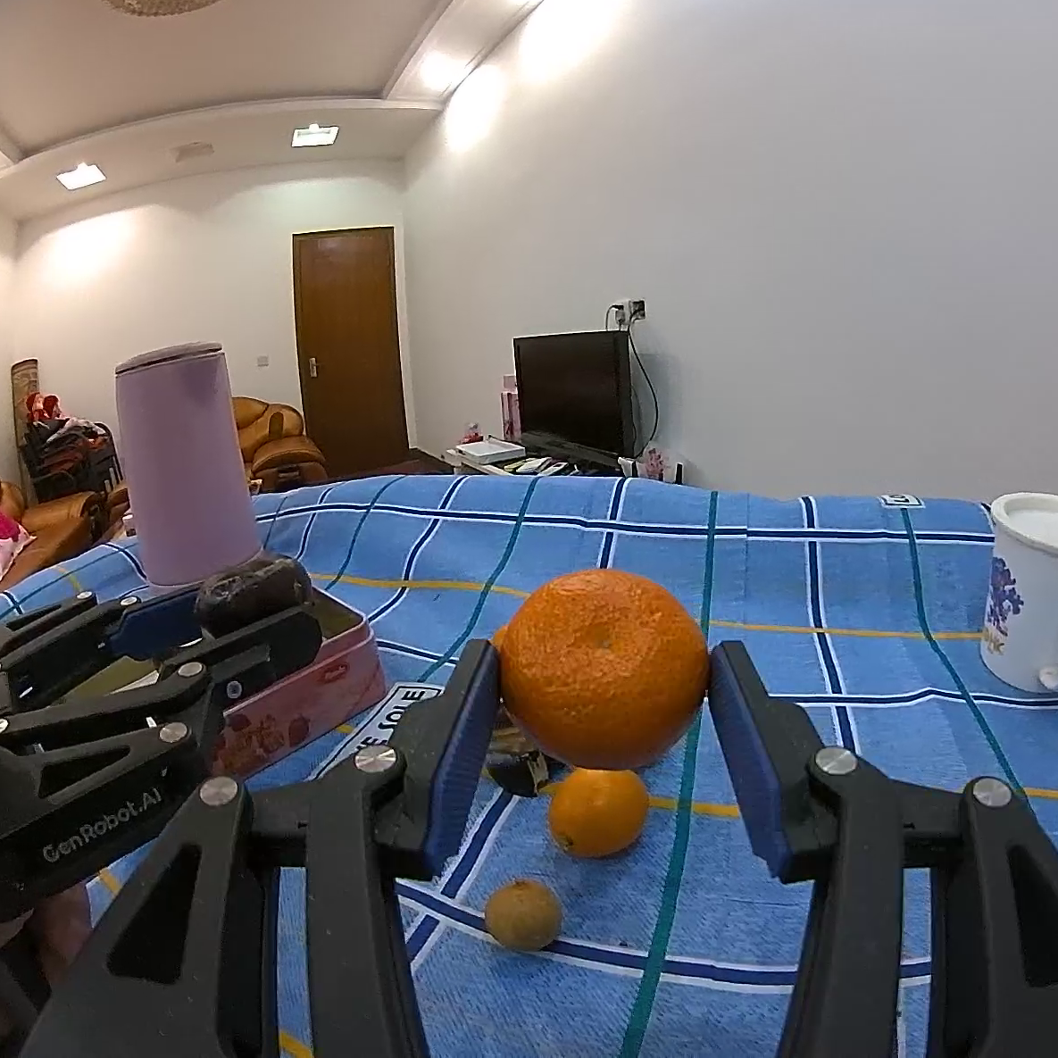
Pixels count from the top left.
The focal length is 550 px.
How wide is the orange at 602,653, for grasping purposes? Give it in millimeters. No need to be exact. Answer: Approximately 45 millimetres.
Give me the depth of the small brown-yellow round fruit at 522,914. Give it in millimeters. No need to be exact. Answer: Estimated at 139 millimetres.
